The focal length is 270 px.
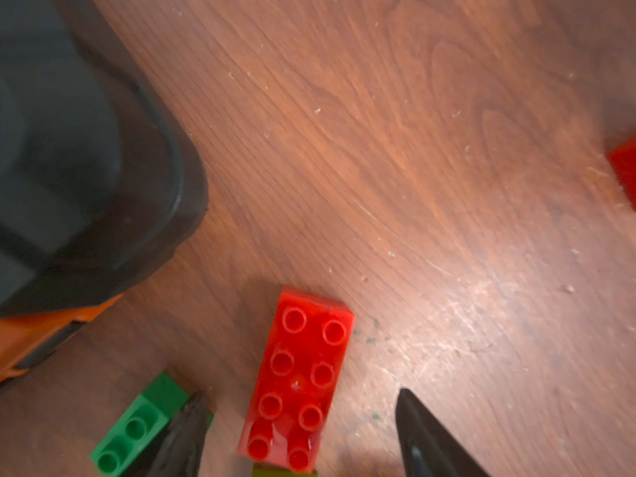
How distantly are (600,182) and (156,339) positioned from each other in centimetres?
22.4

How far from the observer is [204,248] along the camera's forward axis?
124mm

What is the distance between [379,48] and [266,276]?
115 millimetres

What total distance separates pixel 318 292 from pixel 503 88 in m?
0.127

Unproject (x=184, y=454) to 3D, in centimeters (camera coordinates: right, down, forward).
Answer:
(-3.8, 5.7, 7.2)

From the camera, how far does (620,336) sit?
0.455 ft

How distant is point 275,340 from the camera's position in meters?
0.108

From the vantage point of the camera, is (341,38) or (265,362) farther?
(341,38)

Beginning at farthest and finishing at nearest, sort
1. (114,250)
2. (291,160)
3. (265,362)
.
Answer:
(291,160) > (265,362) > (114,250)

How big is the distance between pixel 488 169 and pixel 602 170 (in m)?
0.055

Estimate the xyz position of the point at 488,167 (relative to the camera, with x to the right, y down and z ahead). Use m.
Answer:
(0.082, -0.032, 0.135)

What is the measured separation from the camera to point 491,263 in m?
0.135

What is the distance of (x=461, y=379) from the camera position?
0.437ft

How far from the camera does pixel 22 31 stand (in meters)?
0.052

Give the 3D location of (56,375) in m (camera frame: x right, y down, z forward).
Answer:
(-0.124, 0.061, 0.119)

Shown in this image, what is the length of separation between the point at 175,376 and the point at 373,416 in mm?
97

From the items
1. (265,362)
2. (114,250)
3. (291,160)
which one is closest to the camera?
(114,250)

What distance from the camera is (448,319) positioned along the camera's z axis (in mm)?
133

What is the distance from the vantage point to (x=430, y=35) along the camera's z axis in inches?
5.24

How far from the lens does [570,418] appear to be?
0.137 m

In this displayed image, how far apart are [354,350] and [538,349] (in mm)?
90

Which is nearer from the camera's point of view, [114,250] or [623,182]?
[114,250]

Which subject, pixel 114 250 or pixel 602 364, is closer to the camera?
pixel 114 250
